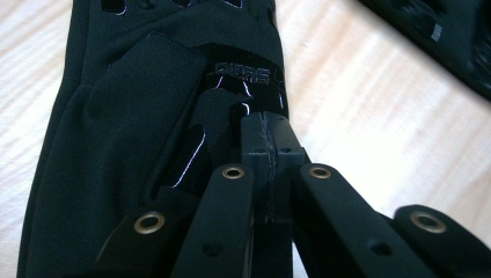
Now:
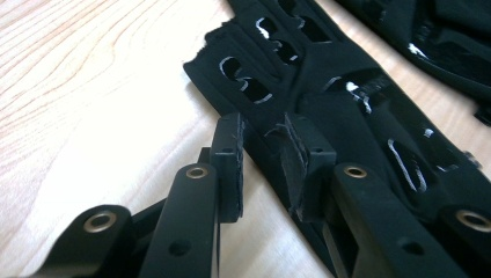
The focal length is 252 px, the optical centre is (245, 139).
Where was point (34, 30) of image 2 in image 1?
[29, 66]
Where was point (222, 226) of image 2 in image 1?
out of view
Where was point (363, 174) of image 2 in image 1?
on the gripper
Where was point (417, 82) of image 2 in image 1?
[478, 112]
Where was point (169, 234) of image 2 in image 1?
on the gripper
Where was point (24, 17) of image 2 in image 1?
[19, 50]
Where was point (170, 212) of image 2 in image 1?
on the gripper
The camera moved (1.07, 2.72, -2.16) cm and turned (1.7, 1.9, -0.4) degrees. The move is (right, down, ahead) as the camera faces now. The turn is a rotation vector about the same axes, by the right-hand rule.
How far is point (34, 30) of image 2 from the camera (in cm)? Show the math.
Match in image 1: (29, 66)
Lens distortion: small
Corrected for the turn = (29, 66) rotated by (-1.7, -1.9, 0.4) degrees = (16, 70)
Disparity in y = 70 - 30 = 40 px
Pixels from centre = 70 - 139 = -69 px
Depth = (focal length · move down - pixels from centre · move ahead) / disparity = (252 · 2.72 - (-69) · (-2.16)) / 40 = (685.44 - 149.04) / 40 = 536.4 / 40 = 13.4 cm
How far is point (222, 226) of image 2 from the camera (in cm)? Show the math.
Match in image 1: out of view, so can't triangulate
Depth ≈ 11.6 cm
